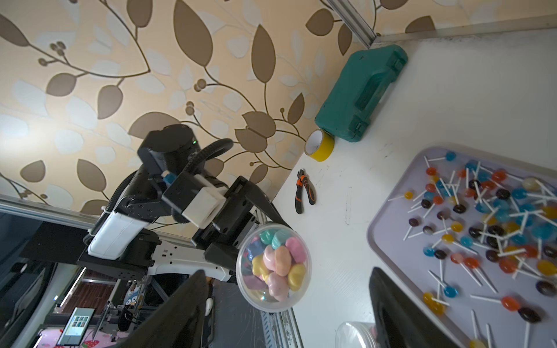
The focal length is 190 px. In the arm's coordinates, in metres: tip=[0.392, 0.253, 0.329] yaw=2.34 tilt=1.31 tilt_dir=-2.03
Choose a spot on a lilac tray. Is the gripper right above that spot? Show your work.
Lilac tray: pixel (403, 256)
Spot straight below the gripper: (478, 319)
Error right in the picture ~ -0.063 m
Error up in the picture ~ 0.086 m
Picture right, in the arm's axes = (cos(yaw), sin(yaw)) = (cos(2.34), sin(2.34)) = (-0.696, 0.718)
Picture up, in the arm's axes = (-sin(yaw), cos(yaw)) = (-0.718, -0.696)
Move = error right * picture right + error up * picture up = -0.063 * (-0.696, 0.718) + 0.086 * (-0.718, -0.696) = (-0.018, -0.105) m
Goal = tip + move = (0.392, 0.253) + (-0.018, -0.105) = (0.374, 0.148) m
Length of the move = sqrt((-0.018)**2 + (-0.105)**2) = 0.107 m
Lined up (within 0.02 m)? 0.107 >= 0.02, so no
